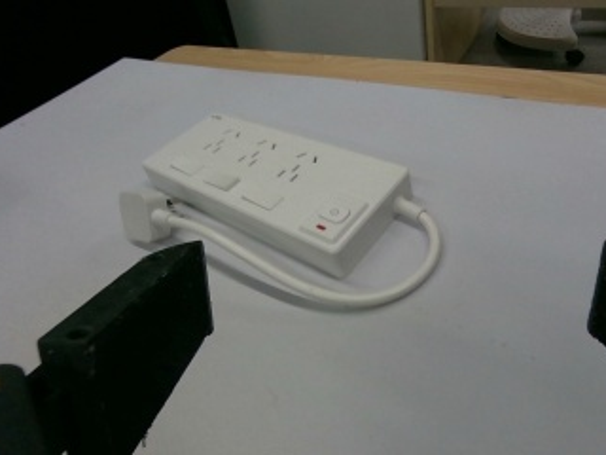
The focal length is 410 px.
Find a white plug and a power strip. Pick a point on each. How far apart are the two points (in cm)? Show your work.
White plug: at (142, 201), depth ≈ 28.4 cm
Power strip: at (286, 186), depth ≈ 28.6 cm
Gap in the image plane ≈ 10.0 cm
Depth gap = 28.6 - 28.4 = 0.2 cm
Straight-line distance = sqrt(gap in the image plane^2 + depth gap^2) = sqrt(10.0^2 + 0.2^2) = 10.0 cm
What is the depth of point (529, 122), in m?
0.337
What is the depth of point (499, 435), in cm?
17.9
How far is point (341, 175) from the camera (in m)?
0.286
